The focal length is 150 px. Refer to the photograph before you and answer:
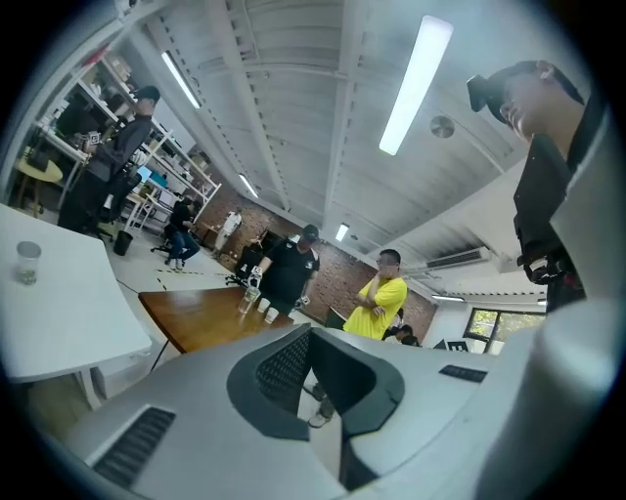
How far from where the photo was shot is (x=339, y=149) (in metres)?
1.826

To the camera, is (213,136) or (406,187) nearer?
(406,187)

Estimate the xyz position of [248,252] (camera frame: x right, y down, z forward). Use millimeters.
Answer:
(-1447, 60, 3202)

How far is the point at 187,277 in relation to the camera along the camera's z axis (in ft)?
6.903

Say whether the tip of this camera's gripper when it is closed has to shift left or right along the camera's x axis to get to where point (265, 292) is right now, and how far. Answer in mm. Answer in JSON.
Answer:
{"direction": "left", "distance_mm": 507}

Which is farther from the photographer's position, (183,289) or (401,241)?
(401,241)

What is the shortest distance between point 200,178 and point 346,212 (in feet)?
13.258

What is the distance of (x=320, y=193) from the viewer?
342.1cm

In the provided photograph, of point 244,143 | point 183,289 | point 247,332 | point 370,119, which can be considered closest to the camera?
point 247,332

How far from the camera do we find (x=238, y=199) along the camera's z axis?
5.035 m

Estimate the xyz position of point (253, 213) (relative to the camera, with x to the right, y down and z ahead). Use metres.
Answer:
(-2.092, -1.301, 4.973)

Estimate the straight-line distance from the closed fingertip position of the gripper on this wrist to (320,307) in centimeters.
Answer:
456.2

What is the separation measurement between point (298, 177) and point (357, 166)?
1.557 metres

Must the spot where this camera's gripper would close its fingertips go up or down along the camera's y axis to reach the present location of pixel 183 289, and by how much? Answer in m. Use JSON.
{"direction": "down", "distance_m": 0.544}

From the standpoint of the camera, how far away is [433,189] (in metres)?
1.635

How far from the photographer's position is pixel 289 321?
45.76 inches

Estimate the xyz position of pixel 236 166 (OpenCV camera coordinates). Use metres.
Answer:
(-2.326, -2.547, 3.862)

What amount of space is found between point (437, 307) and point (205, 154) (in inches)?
321.40

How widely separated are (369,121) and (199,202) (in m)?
3.029

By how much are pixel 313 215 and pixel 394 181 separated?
286.2 cm

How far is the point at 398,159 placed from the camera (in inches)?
62.48

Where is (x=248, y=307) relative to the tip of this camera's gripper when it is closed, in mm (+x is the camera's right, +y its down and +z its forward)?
(-407, 307, 741)

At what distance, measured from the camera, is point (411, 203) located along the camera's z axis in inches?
84.17

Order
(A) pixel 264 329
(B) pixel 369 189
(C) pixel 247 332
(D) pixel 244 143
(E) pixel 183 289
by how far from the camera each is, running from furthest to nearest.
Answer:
(D) pixel 244 143, (B) pixel 369 189, (E) pixel 183 289, (A) pixel 264 329, (C) pixel 247 332

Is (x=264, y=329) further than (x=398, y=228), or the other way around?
(x=398, y=228)

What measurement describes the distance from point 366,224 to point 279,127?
9.249 feet

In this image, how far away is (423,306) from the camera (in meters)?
4.073
